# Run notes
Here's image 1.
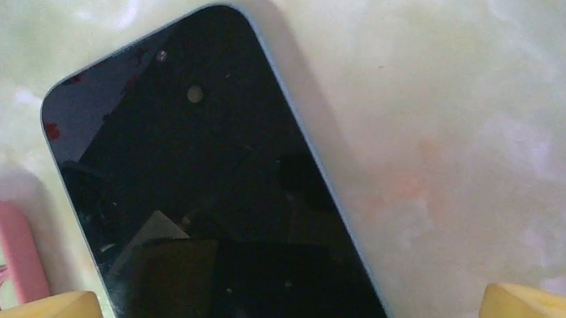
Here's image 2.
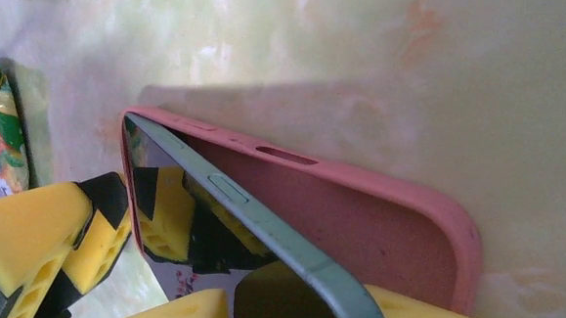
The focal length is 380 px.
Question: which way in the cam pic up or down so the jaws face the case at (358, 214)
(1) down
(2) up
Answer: (2) up

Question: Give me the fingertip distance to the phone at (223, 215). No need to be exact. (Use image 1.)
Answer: 3 cm

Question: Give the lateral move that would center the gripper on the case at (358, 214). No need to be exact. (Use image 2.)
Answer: right 2 cm

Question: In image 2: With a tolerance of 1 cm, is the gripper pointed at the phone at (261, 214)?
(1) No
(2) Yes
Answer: (1) No

